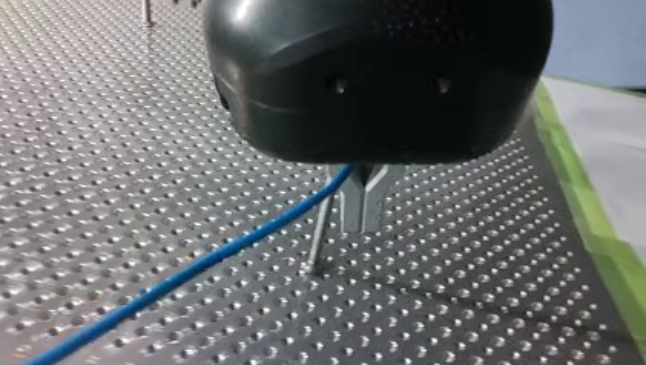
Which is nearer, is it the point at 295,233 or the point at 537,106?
the point at 295,233

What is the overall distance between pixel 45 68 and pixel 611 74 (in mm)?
886

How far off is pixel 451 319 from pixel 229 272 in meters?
0.168

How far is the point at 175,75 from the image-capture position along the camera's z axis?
56.5 cm

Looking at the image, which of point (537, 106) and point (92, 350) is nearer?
point (92, 350)

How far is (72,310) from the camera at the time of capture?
29.5 cm

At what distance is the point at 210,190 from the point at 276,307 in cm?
13.5

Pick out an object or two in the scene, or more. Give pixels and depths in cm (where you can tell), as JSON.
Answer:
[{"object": "thin post", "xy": [319, 229], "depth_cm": 33.2}, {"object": "blue cable", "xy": [189, 270]}]

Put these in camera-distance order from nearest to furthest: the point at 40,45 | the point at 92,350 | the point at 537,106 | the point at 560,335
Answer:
the point at 92,350 → the point at 560,335 → the point at 40,45 → the point at 537,106

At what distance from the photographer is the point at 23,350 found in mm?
271

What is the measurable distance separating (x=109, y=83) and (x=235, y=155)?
0.186 meters

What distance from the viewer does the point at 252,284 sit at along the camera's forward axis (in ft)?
1.099

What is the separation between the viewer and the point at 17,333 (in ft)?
0.908

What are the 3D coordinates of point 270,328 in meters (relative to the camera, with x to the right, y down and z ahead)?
(-0.035, 0.098, 0.311)

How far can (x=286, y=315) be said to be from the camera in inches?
12.57

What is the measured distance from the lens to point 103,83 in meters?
0.524

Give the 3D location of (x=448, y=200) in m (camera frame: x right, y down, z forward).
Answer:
(0.124, 0.017, 0.459)

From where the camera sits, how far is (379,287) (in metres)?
0.355
